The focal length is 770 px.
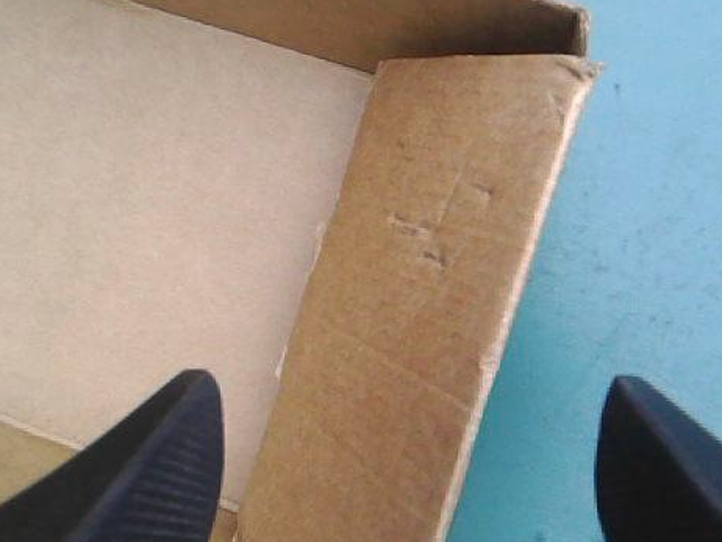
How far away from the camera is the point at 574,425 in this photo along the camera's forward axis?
290mm

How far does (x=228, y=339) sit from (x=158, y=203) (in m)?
0.062

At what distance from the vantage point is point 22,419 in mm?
317

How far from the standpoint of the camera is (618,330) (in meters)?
0.289

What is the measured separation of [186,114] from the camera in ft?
1.026

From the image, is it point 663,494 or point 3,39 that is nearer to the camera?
point 663,494

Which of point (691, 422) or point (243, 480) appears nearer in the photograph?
point (691, 422)

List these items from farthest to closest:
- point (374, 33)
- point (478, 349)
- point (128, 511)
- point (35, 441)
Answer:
1. point (35, 441)
2. point (374, 33)
3. point (478, 349)
4. point (128, 511)

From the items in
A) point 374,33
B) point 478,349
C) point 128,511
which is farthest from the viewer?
point 374,33

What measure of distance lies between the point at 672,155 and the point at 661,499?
21.9 centimetres

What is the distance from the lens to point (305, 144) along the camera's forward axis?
30.6 centimetres

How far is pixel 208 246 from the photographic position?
0.312m

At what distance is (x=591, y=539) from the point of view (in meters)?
0.288

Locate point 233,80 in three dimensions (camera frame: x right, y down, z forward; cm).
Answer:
(-5.1, -7.7, 30.9)

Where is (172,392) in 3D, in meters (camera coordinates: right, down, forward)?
(-0.026, 0.017, 0.111)

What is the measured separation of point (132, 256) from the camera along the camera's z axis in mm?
315

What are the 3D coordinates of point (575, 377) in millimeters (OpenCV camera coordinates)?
(81, 40, 290)

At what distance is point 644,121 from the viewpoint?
28.8cm

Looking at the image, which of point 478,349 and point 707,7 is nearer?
point 478,349

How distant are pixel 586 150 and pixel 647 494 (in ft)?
0.694

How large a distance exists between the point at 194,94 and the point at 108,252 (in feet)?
0.236

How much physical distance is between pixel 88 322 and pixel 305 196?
10.0cm

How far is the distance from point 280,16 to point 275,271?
0.325 ft
